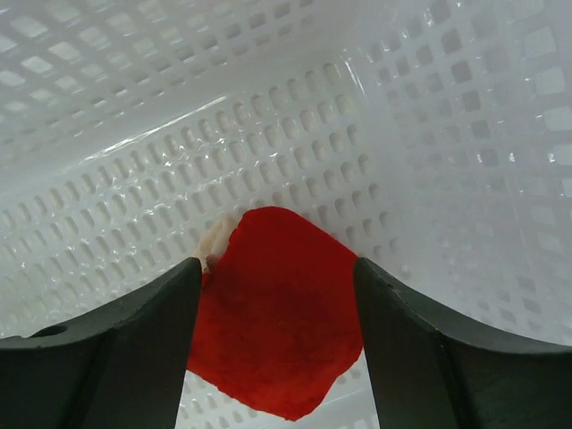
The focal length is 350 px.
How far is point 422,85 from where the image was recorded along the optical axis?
135 mm

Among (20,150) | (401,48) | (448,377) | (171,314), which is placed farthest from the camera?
(20,150)

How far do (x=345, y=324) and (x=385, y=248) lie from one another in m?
0.048

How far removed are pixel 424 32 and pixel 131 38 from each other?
10.0 centimetres

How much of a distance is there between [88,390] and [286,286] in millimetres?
107

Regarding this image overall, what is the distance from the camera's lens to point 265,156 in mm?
176

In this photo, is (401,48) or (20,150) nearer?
(401,48)

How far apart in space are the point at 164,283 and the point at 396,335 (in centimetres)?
6.9

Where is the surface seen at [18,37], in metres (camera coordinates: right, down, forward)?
(-0.076, -0.051, 0.098)

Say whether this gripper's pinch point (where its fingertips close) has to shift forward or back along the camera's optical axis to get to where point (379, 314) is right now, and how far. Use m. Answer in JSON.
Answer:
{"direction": "back", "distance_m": 0.041}

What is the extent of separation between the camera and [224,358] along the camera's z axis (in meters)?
0.167

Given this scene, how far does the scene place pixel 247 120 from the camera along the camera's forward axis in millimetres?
172

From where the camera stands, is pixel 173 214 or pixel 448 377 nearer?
pixel 448 377

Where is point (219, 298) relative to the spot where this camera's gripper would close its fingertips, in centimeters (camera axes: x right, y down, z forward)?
(-2.7, 1.8, 1.4)

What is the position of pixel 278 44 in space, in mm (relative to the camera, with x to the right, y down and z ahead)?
(-3, -78, 156)

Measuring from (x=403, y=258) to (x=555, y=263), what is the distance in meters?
0.077

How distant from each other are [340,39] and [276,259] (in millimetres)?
105

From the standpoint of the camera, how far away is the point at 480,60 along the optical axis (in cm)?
10.6

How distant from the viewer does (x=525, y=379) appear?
0.048 metres

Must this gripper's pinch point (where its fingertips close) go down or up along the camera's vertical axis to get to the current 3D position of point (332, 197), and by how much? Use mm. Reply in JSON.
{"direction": "up", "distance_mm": 31}

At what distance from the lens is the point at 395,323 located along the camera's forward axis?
0.093 meters

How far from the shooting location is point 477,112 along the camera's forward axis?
0.117 m

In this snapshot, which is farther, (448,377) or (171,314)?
(171,314)

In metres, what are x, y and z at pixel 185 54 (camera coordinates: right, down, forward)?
(-0.039, -0.064, 0.137)

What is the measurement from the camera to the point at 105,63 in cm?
12.3

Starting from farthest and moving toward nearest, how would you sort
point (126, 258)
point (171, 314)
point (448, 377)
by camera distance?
point (126, 258), point (171, 314), point (448, 377)

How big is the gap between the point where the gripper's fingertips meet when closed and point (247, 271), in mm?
19
